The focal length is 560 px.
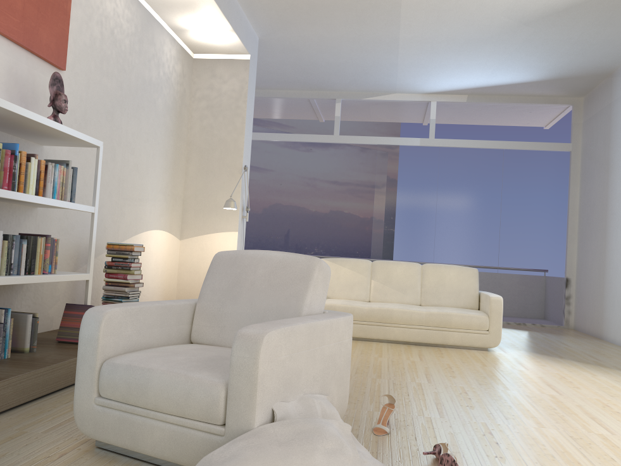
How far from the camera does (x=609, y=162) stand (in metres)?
7.50

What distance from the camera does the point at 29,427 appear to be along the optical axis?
2527mm

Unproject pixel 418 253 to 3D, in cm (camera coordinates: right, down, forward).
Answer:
(172, 33, 896)

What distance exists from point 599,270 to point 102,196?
6417 mm

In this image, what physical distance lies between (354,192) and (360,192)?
221mm

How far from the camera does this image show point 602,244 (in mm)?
7585

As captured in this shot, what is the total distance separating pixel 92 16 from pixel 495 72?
547 centimetres

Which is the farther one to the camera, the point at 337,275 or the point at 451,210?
the point at 451,210

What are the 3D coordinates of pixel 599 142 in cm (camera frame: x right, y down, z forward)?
(408, -128, 792)

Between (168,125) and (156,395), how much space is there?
4.58 metres

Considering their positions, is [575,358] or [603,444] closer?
[603,444]

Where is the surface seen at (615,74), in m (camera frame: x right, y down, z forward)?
(4.06, -2.11, 7.46)

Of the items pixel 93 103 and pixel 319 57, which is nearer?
pixel 93 103

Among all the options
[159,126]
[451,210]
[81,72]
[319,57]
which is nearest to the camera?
[81,72]

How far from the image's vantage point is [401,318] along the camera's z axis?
582 centimetres

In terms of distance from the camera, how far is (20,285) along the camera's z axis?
3.87m

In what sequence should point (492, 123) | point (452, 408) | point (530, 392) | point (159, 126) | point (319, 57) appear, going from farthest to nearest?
point (492, 123) > point (319, 57) > point (159, 126) > point (530, 392) > point (452, 408)

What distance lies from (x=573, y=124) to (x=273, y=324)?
318 inches

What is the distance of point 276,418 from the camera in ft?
6.66

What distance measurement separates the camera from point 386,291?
6407 mm

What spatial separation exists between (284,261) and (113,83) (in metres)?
3.15

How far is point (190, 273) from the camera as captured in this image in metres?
6.75

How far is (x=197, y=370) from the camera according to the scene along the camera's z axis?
215 centimetres
